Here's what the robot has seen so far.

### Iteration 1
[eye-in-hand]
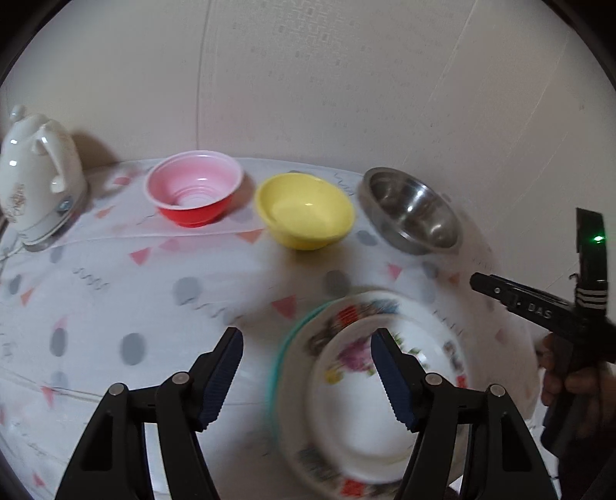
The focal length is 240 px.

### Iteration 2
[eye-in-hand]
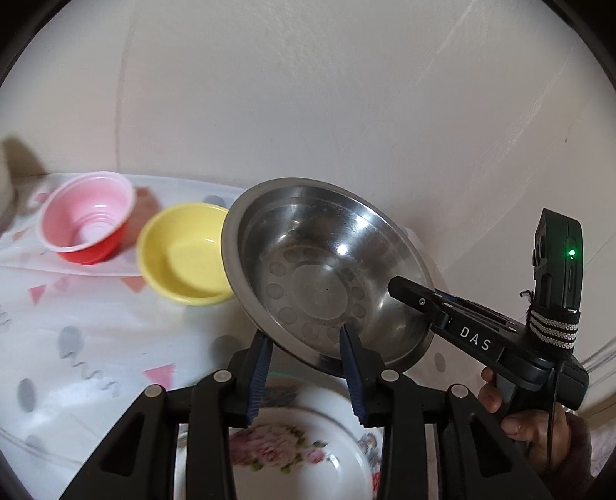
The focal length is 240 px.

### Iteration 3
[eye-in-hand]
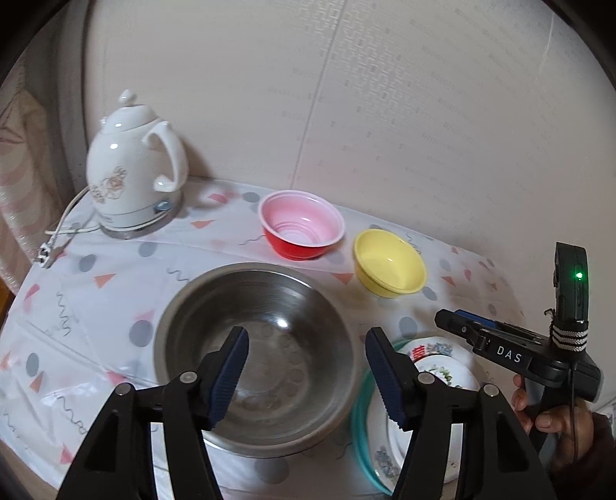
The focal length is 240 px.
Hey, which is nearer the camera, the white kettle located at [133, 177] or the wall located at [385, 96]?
It looks like the white kettle is nearer.

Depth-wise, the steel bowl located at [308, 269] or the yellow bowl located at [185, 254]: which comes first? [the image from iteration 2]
The steel bowl is closer to the camera.

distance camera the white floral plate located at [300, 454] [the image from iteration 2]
The depth is 159 mm.

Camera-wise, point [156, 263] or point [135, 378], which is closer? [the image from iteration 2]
Looks like point [135, 378].

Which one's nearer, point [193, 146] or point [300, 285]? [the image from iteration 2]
Point [300, 285] is the nearer one.

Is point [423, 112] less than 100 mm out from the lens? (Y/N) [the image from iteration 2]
N.

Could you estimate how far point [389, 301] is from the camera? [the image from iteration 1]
I'd say 242 mm.

